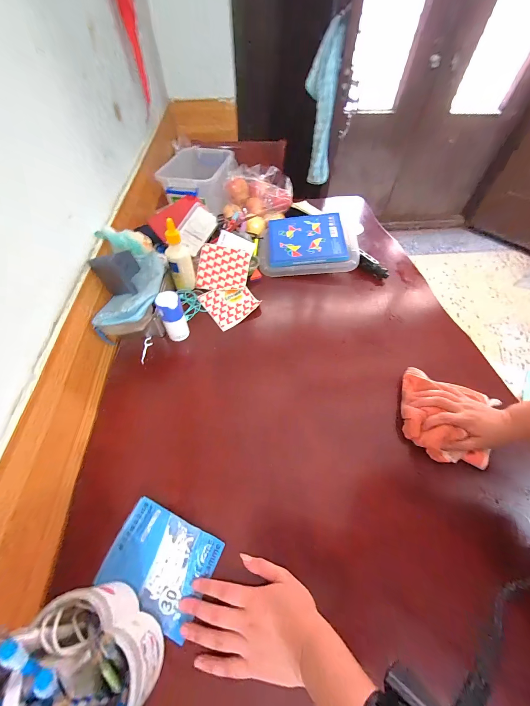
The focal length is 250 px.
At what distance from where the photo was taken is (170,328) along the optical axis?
0.58 meters

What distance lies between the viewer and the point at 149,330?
585mm

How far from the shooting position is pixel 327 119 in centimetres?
101.1

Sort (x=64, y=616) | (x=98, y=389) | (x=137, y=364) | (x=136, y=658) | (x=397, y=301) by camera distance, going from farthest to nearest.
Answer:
(x=397, y=301)
(x=137, y=364)
(x=98, y=389)
(x=64, y=616)
(x=136, y=658)

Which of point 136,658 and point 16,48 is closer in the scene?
point 136,658

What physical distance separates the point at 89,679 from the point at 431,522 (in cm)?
47.4

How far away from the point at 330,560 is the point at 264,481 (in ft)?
0.50

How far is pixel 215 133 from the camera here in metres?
1.52

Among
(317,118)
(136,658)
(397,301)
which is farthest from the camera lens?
(317,118)

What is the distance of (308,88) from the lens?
1.02 metres

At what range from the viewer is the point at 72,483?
1.322 ft

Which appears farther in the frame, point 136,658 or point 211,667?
point 211,667

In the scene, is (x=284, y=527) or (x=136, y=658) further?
(x=284, y=527)

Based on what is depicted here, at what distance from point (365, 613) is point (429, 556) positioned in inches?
5.41

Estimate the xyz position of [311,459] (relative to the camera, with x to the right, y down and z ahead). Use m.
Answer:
(0.096, 0.222, 0.515)

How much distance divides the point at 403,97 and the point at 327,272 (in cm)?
170.0

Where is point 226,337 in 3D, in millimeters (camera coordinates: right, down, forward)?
(-95, -38, 606)

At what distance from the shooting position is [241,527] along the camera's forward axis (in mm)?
386

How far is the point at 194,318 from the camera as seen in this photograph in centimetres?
62.3

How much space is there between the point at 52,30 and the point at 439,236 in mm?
2617

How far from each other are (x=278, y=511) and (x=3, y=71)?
1.09 metres

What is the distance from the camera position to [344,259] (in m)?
0.71

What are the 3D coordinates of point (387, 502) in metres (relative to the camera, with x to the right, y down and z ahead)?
(0.220, 0.269, 0.446)
